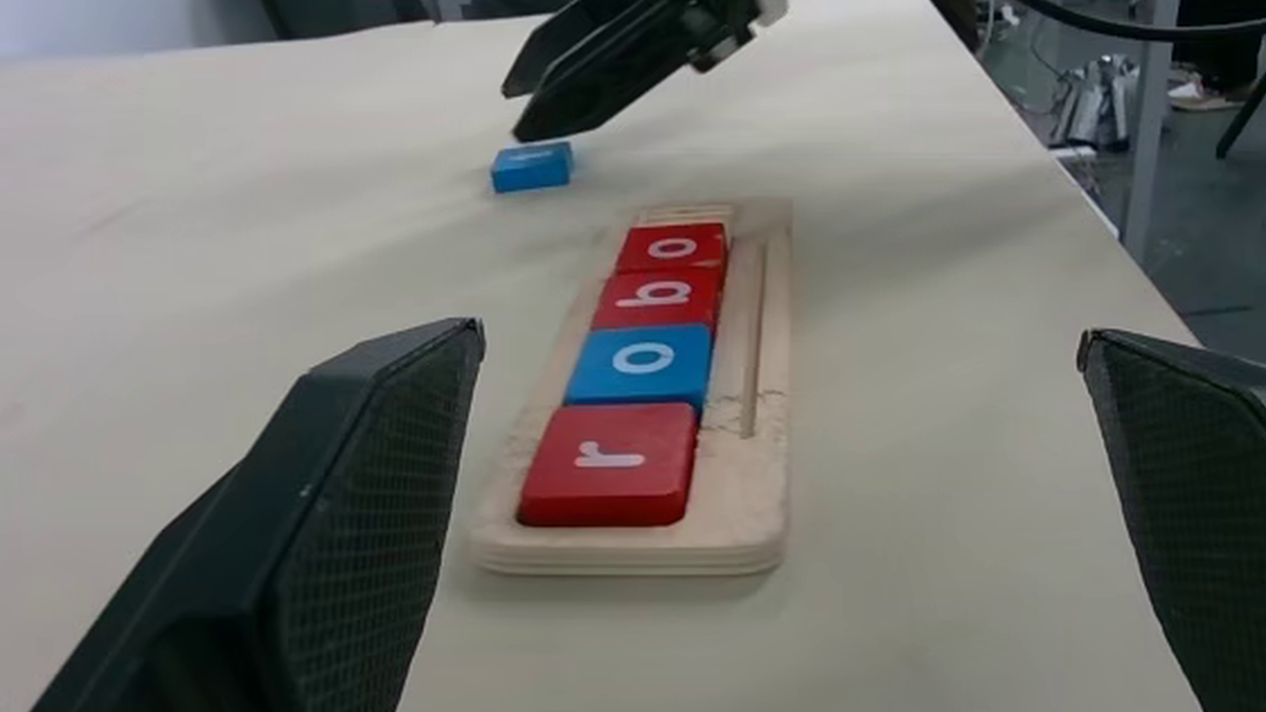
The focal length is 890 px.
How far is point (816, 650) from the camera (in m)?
0.14
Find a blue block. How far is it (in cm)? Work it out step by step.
Location: (627, 363)
Opposite edges: (577, 361), (707, 368)
Size in the image = √((707 − 577)² + (368 − 361)²) = 130 px
Physical size ≈ 3.0 cm
Depth = focal length × physical size / size in the image = 890 × 3.0 / 130 = 20.5 cm
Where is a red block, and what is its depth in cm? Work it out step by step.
Location: (613, 465)
Opposite edges: (532, 465), (692, 465)
Size in the image = 692 − 532 = 160 px
Physical size ≈ 3.1 cm
Depth = focal length × physical size / size in the image = 890 × 3.1 / 160 = 17.2 cm
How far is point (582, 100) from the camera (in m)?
0.32
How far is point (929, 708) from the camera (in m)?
0.13
